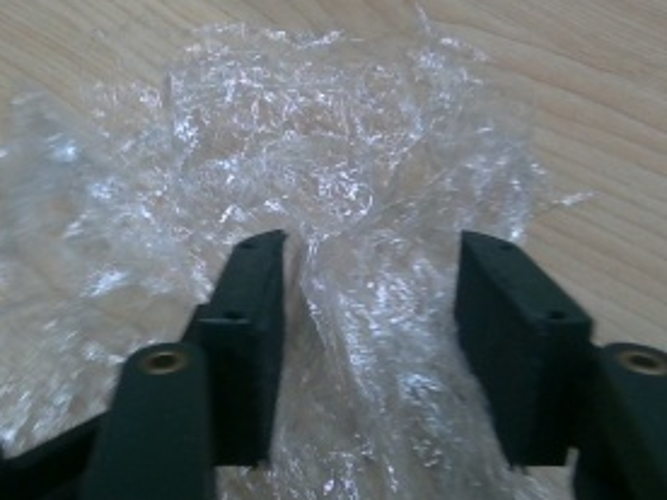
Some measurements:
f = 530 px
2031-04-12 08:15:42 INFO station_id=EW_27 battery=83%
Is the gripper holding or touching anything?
The jaws are open with part of the clear, crumpled material between them, but it isn't clear whether they are touching it.

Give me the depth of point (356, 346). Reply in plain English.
92 millimetres.

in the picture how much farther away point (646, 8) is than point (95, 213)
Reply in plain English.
35 millimetres, approximately.

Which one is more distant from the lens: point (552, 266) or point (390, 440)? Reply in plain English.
Point (552, 266) is more distant.

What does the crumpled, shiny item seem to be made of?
It seems to be made of thin, clear plastic film.

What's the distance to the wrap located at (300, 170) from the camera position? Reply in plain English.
134 millimetres, roughly.

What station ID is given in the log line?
EW_27

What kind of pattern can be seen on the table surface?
Wood grain lines

